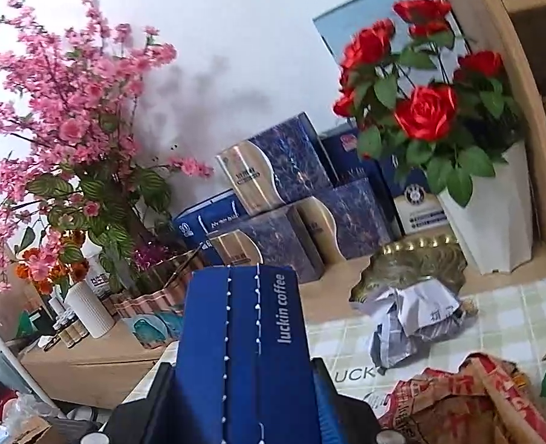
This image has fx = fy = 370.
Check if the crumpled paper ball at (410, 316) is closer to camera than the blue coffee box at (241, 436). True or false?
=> False.
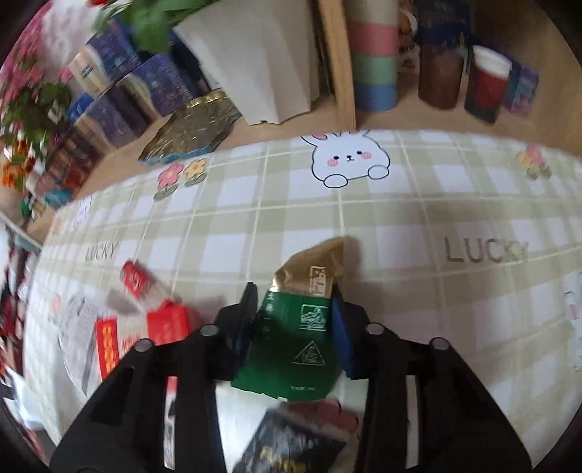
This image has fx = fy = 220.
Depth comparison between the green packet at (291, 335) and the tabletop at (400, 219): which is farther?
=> tabletop
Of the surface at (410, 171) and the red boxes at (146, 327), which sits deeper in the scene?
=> surface at (410, 171)
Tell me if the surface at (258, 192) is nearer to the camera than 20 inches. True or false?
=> True.
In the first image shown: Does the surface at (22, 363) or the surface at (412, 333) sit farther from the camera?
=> surface at (22, 363)
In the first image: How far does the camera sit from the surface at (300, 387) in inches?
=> 4.1
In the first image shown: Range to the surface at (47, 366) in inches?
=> 47.2
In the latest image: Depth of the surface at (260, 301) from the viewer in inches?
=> 5.6
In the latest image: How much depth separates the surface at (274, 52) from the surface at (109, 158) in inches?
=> 10.3
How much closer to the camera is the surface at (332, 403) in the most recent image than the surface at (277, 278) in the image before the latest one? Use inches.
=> 1.9
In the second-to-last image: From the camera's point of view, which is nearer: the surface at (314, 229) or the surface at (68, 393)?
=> surface at (314, 229)
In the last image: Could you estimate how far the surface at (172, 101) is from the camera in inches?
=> 16.0
